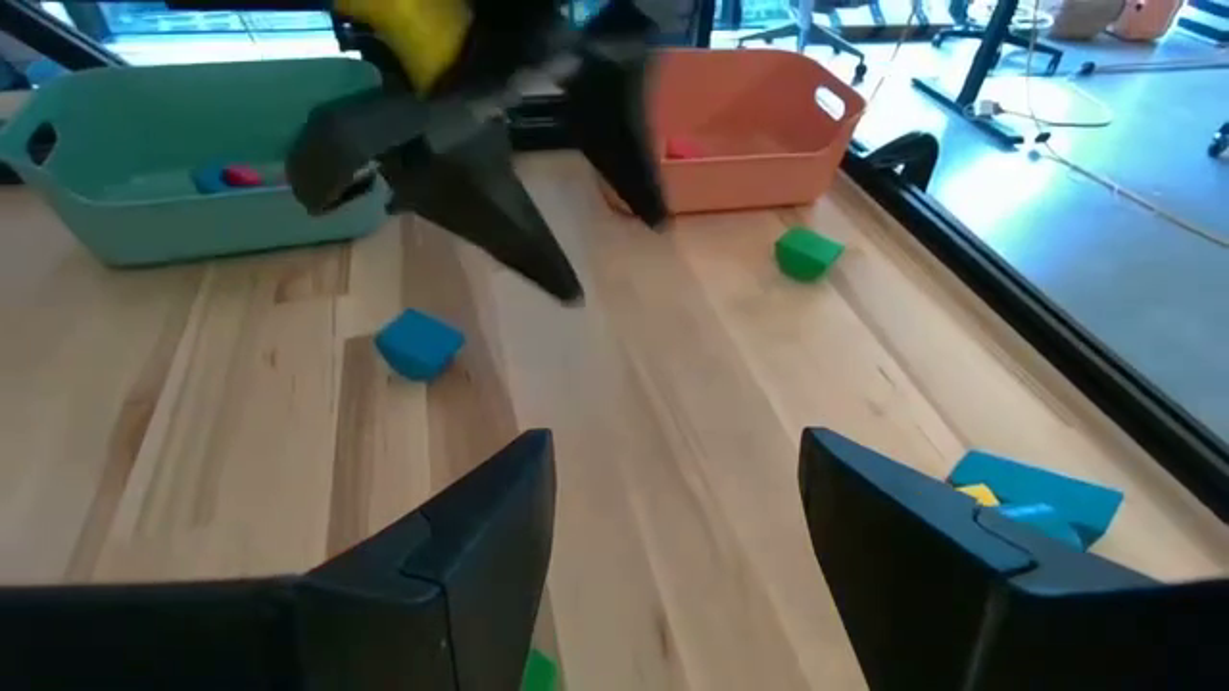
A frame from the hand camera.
Question: Making a two-panel strip of the blue block located at column 419, row 344 and the small green block located at column 809, row 252 arranged as they are in the photo, which panel goes on the right, the blue block located at column 419, row 344 or the small green block located at column 809, row 252? Return JSON.
Answer: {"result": "the small green block"}

Question: If a sheet were pulled sideways across the picture so it covered the small green block located at column 809, row 252 before the blue block located at column 419, row 344, which side would it come from, right or left? Return JSON.
Answer: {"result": "right"}

